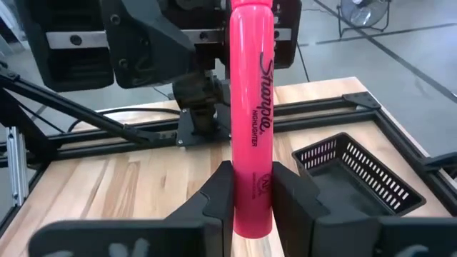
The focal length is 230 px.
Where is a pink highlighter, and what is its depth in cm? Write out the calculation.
Location: (251, 18)
Edge pixels: (231, 119), (272, 119)
Size in the image = 272 − 231 = 41 px
Real size ≈ 1.6 cm
Depth = focal length × real size ÷ size in the image = 230 × 1.6 ÷ 41 = 9.0 cm
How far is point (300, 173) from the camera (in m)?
0.400
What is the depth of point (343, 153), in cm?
41.8
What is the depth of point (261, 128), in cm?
9.0
